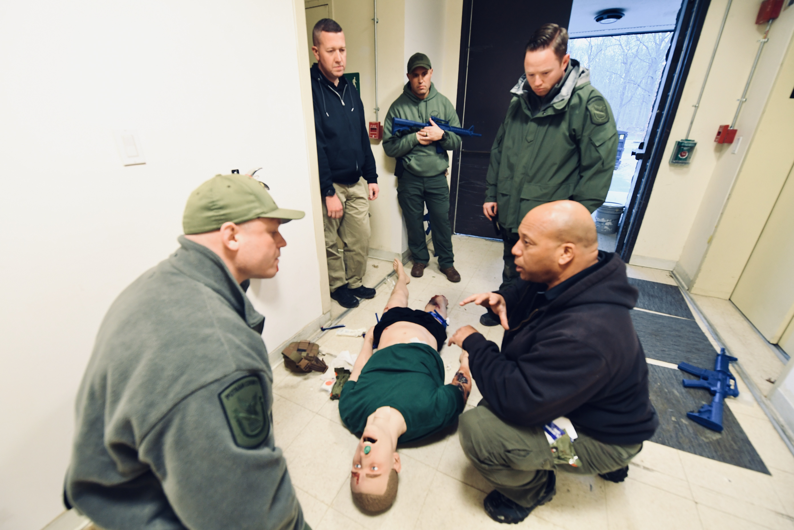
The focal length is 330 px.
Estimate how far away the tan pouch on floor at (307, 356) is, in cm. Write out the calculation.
Edge pixels: (285, 365), (327, 365)
Physical size ≈ 23.2 cm
Apparent size = 327 − 285 = 42 px
Depth = focal length × physical size / apparent size = 330 × 23.2 / 42 = 182.3 cm
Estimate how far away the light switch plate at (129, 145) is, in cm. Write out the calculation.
Edge pixels: (124, 130), (134, 164)
Physical size ≈ 12.1 cm
Apparent size = √((134 − 124)² + (164 − 130)²) = 35 px
Depth = focal length × physical size / apparent size = 330 × 12.1 / 35 = 114.1 cm
